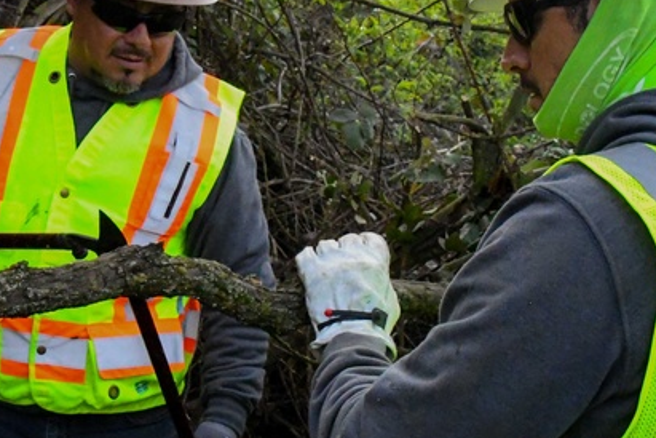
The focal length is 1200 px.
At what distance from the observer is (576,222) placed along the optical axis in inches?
58.2

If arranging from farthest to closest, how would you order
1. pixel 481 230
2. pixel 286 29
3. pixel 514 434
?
pixel 286 29
pixel 481 230
pixel 514 434

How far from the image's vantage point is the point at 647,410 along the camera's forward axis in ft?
4.89

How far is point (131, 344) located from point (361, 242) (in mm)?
794

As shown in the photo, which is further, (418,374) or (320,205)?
(320,205)

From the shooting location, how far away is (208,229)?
2.77m

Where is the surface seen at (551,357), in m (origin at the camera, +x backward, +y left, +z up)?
(-1.44, -0.26, -0.16)

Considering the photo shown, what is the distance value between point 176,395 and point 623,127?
46.5 inches

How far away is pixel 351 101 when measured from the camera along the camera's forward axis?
13.0ft

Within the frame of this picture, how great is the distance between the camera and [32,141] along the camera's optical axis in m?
2.65

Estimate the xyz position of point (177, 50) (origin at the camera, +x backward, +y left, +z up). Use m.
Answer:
(-2.87, 0.36, 0.40)

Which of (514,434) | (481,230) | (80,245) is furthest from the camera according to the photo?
(481,230)

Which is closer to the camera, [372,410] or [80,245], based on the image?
[372,410]

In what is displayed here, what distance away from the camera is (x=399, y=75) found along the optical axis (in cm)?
441

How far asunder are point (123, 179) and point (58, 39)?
39 centimetres

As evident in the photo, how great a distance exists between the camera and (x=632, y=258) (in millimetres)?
1480

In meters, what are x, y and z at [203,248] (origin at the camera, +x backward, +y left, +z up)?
(-2.77, 0.29, -0.07)

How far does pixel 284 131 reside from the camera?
393cm

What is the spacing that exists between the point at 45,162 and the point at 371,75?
1.94m

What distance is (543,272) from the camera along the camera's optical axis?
1.45m

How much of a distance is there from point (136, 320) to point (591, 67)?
3.90 feet

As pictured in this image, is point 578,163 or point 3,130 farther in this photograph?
point 3,130

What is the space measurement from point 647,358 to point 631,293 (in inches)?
3.5
